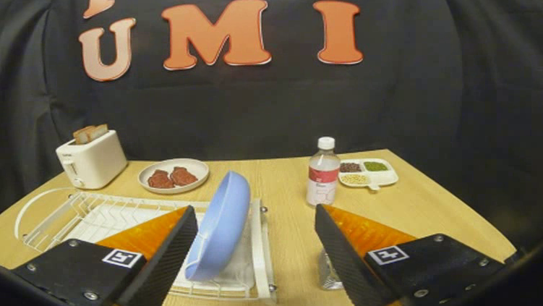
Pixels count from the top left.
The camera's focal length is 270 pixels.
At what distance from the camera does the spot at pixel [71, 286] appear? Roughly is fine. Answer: Its depth is about 2 inches.
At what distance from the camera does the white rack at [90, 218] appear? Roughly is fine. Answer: Its depth is about 15 inches.
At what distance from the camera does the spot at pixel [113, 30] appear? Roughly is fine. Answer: Its depth is about 23 inches.
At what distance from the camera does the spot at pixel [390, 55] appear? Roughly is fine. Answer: Its depth is about 24 inches.
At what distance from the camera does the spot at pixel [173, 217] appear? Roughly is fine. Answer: Its depth is about 5 inches.
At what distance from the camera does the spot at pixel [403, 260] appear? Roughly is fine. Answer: Its depth is about 3 inches.
